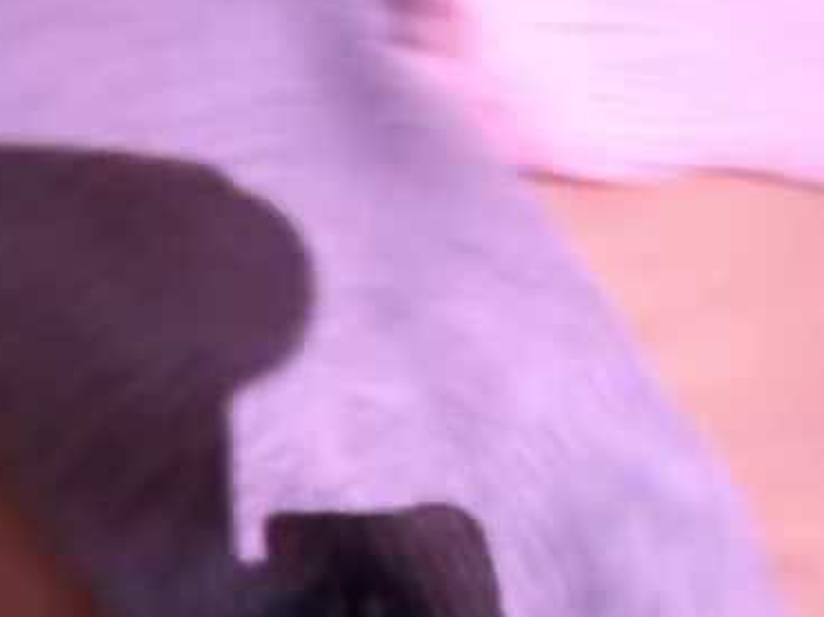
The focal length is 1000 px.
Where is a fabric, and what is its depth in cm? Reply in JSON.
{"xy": [352, 322], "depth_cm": 13.3}
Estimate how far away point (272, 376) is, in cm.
13.1
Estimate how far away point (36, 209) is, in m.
0.13
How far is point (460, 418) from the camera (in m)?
0.13
